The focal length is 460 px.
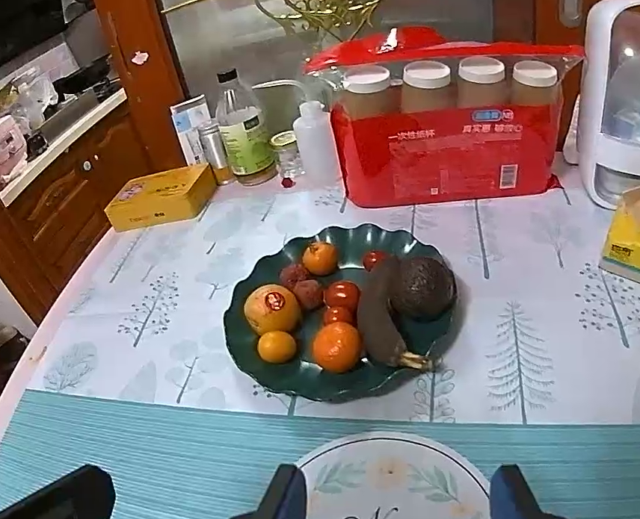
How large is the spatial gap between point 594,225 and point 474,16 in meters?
0.38

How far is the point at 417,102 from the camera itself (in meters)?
0.50

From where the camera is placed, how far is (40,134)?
1.39 meters

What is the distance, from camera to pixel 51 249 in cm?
139.9

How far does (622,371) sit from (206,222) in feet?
1.95

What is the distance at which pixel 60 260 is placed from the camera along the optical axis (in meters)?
1.44

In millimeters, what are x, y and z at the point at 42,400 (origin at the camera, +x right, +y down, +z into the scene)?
(-365, 155, 491)

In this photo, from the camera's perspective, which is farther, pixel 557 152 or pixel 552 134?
pixel 557 152

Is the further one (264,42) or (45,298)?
(45,298)

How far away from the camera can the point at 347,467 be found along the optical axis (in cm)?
34.2

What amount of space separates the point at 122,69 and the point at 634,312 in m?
0.90

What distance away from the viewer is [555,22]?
56.5cm

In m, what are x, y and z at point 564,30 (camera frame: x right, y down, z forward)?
(0.345, -0.375, 0.567)

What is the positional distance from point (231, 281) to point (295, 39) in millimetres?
429

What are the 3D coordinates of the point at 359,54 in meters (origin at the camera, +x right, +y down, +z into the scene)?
(0.036, -0.243, 0.498)

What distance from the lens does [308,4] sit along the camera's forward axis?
0.66 m

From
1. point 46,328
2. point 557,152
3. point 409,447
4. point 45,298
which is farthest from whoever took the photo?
point 45,298

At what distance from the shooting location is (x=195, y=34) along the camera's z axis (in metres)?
0.72

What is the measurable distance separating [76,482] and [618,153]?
58.8cm

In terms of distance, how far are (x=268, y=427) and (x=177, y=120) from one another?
59.4cm

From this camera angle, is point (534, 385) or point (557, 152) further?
point (557, 152)

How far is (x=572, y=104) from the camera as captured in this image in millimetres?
616

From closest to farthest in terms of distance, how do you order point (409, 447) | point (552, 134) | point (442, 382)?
point (409, 447) < point (442, 382) < point (552, 134)
